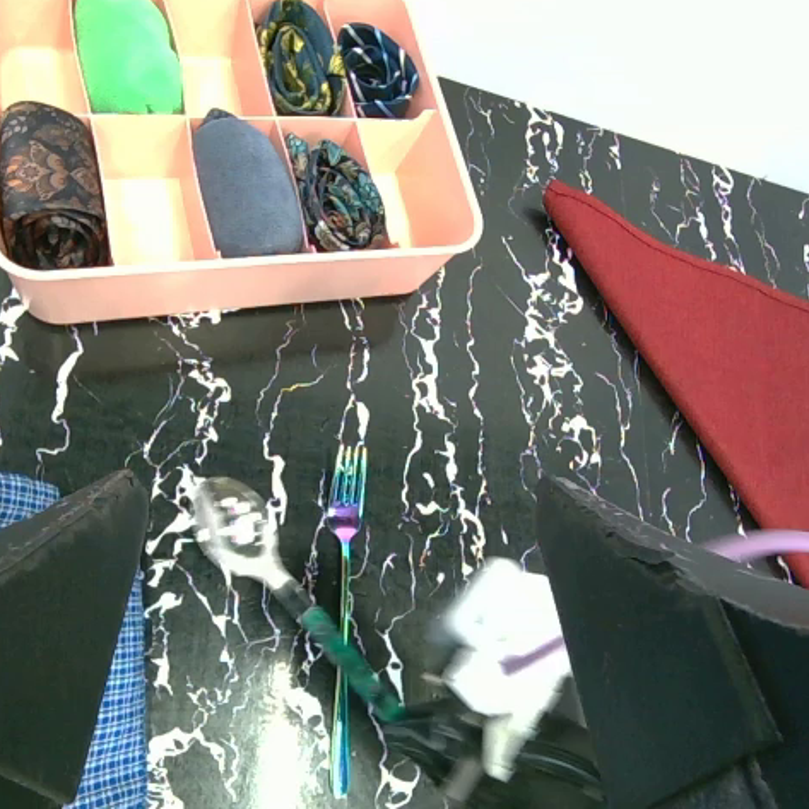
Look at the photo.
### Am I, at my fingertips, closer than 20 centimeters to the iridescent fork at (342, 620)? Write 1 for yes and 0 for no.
0

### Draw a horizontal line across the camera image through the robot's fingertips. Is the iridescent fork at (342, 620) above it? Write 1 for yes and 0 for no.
0

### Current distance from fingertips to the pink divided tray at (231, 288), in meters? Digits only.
0.302

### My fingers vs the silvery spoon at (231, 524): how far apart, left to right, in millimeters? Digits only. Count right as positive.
-74

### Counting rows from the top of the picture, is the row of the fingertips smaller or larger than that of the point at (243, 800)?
smaller

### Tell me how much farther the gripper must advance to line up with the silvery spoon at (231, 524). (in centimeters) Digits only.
12.8

